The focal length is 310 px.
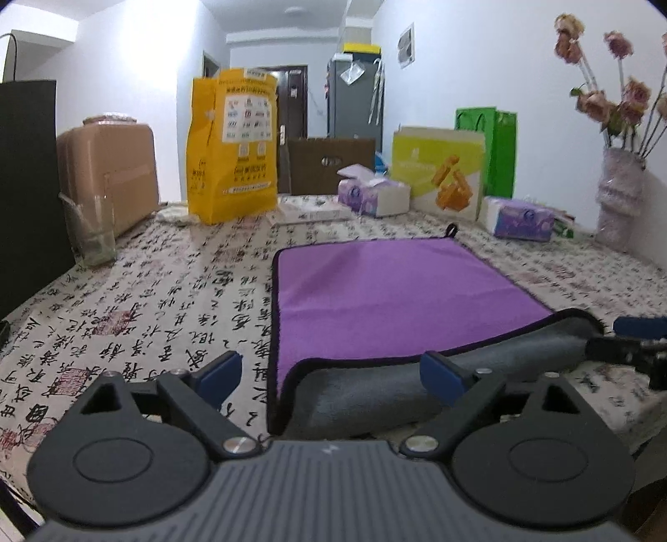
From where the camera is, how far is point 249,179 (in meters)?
0.591

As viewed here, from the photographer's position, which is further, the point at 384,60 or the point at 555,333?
the point at 384,60

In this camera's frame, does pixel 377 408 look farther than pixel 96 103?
No

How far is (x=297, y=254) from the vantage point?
0.415 m

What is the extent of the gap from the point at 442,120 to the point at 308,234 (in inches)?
63.77

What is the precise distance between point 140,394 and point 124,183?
60.4 centimetres

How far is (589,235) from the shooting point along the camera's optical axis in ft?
1.832

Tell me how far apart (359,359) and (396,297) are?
4.11 inches

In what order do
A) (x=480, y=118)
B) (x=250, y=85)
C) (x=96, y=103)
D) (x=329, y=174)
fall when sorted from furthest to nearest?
1. (x=96, y=103)
2. (x=329, y=174)
3. (x=480, y=118)
4. (x=250, y=85)

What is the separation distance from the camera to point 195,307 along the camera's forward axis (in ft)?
0.971

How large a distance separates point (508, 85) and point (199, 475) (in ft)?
4.780

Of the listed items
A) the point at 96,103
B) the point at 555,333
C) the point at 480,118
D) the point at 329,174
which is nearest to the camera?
the point at 555,333

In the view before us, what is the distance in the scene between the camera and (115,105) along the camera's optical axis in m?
2.118

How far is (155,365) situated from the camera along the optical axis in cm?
21.3

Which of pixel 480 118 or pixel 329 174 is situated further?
pixel 329 174

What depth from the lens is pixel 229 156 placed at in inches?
21.21

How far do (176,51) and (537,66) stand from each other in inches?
113.54

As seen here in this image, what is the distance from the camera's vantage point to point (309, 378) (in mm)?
176

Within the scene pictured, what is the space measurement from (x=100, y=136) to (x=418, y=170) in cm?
65.9

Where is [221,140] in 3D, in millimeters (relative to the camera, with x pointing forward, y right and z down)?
(522, -208, -259)

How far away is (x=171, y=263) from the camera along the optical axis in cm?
40.2

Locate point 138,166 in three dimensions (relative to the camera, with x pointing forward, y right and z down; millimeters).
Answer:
(568, -432, -249)

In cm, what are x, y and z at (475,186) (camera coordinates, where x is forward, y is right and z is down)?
(59.7, 30.7, -19.7)
